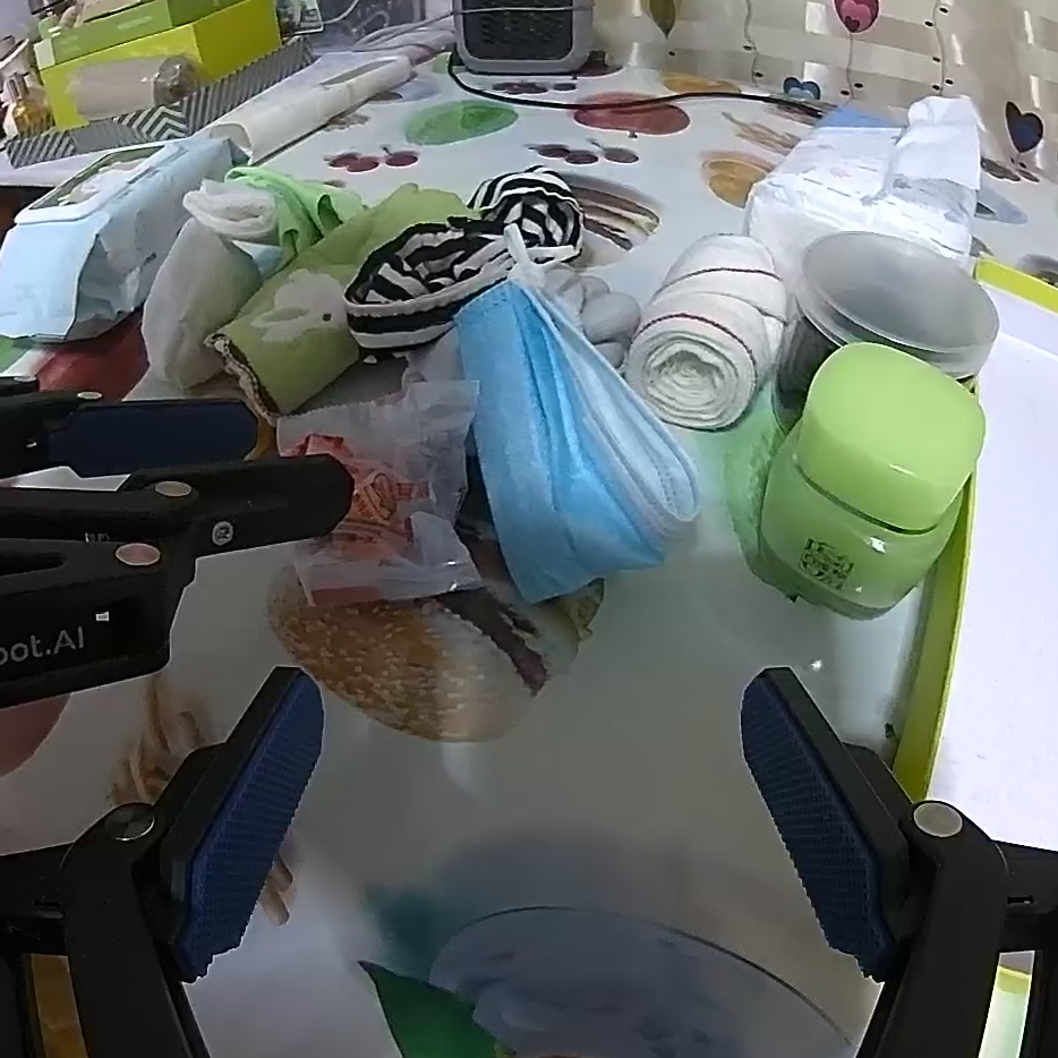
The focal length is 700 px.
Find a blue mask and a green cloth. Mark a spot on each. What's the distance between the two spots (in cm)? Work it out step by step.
Blue mask: pixel (589, 488), depth: about 16.5 cm
Green cloth: pixel (288, 344), depth: about 23.2 cm
Difference across the image: about 11.1 cm
Depth difference = 23.2 - 16.5 = 6.7 cm
Distance = sqrt(difference across the image^2 + depth difference^2) = sqrt(11.1^2 + 6.7^2) = 13.0 cm
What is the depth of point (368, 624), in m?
0.193
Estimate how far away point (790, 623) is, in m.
0.186
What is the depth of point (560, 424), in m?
0.169
